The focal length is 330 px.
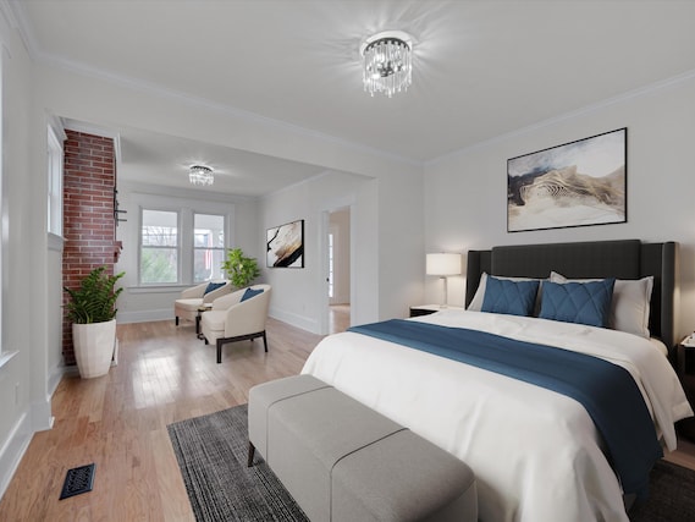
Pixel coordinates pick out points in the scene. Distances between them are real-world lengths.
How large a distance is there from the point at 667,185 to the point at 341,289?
7300 millimetres

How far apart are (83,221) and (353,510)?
13.3ft

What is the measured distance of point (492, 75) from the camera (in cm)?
259

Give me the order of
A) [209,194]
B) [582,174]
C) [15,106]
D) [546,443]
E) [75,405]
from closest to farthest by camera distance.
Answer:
[546,443], [15,106], [75,405], [582,174], [209,194]

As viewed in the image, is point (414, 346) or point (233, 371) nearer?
point (414, 346)

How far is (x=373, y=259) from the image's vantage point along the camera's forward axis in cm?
438

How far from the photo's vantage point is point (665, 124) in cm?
274

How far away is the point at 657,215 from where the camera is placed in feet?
9.11

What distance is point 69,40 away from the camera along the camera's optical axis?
2152 mm

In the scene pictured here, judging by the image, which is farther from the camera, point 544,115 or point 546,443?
point 544,115

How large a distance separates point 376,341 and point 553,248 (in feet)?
7.19

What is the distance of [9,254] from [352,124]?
2892 mm

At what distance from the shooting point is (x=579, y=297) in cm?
259

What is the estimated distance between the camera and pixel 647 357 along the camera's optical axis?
6.43 ft

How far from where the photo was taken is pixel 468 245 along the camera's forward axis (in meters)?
4.13

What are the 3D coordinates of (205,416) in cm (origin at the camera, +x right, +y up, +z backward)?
(-109, -119, -252)

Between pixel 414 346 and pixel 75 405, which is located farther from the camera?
pixel 75 405

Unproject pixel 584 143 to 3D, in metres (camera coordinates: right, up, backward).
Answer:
(2.23, 1.10, -3.15)

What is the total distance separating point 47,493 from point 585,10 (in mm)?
3944

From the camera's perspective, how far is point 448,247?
4.35 metres

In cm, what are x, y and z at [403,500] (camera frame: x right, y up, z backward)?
(17, -75, -104)

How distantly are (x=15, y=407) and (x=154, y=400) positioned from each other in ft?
3.12

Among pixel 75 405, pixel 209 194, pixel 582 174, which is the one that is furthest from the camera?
pixel 209 194
